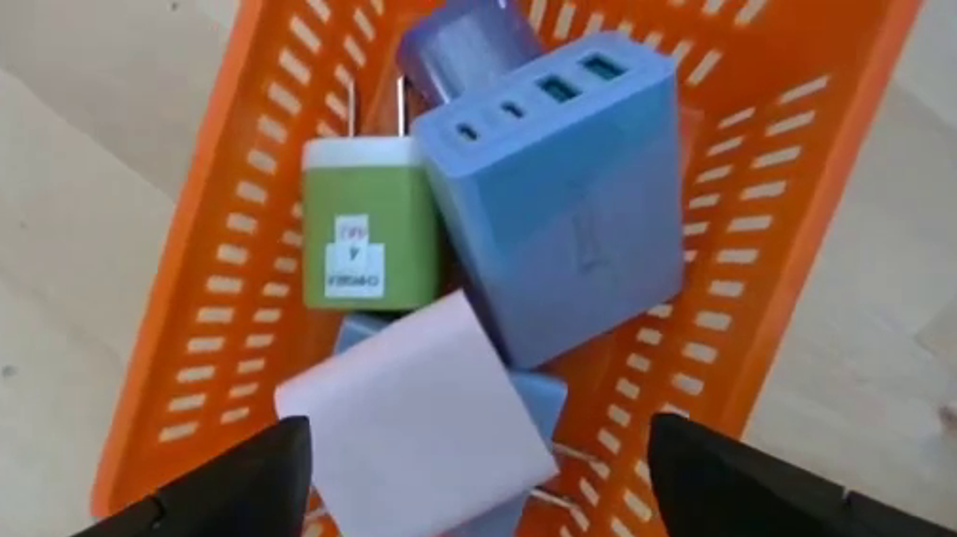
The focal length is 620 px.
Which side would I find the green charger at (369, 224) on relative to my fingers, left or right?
left
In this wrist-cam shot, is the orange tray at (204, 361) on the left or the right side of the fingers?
left
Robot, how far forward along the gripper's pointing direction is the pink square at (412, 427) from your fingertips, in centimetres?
1.2
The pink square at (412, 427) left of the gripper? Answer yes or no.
Yes
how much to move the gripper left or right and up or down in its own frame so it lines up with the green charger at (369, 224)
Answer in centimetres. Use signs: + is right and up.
-2.3, 3.3
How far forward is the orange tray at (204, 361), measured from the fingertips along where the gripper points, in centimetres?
2.3
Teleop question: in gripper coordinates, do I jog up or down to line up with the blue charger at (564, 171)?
up
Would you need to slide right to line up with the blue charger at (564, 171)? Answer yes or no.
Yes
